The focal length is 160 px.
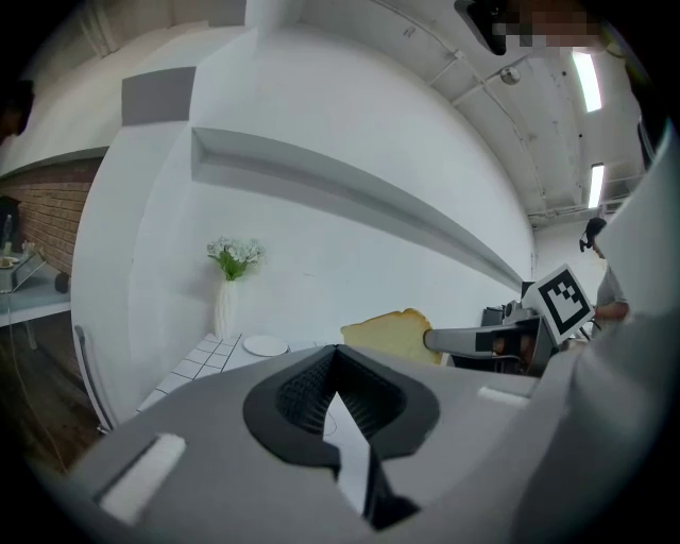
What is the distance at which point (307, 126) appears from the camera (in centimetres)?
48.1

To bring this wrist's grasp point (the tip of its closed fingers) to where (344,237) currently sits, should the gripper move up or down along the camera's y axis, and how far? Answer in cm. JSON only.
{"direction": "up", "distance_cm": 19.7}

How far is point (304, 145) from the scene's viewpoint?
1.567ft

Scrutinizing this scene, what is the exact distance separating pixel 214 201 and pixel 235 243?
0.887ft

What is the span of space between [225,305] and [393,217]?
33.50 inches

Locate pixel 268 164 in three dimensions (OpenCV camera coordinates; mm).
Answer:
(-298, -446, 575)

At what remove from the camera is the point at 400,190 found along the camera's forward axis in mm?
644

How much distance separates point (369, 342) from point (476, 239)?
1.203 meters

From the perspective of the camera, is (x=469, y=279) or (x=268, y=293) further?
(x=469, y=279)

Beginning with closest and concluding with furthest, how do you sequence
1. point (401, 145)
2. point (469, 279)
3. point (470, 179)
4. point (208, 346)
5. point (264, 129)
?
point (208, 346) → point (264, 129) → point (401, 145) → point (470, 179) → point (469, 279)

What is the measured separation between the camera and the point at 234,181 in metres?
0.535

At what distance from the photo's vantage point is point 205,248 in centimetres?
50.2

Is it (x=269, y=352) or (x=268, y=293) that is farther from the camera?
(x=268, y=293)

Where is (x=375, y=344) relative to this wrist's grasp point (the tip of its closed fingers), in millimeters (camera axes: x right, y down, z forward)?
(41, 47, 90)

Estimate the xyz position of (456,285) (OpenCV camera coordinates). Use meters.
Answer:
(0.869, 0.117, 1.032)

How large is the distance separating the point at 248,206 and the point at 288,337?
54.9 cm

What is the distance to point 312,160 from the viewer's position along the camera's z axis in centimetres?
54.7

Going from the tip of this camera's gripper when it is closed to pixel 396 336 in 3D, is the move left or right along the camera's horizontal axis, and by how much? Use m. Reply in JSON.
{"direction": "right", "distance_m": 0.067}

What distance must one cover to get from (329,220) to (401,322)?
0.577m

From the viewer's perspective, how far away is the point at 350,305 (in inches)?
28.08

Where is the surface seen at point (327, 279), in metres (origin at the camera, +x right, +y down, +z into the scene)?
(-0.047, 0.044, 0.677)

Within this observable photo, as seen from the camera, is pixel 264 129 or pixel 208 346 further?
pixel 264 129

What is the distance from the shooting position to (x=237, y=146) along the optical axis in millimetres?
464

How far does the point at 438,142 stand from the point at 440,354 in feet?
4.070

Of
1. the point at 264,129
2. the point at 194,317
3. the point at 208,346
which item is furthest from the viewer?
the point at 194,317

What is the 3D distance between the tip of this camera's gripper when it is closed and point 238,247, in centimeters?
46.5

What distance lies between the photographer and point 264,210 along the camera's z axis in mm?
583
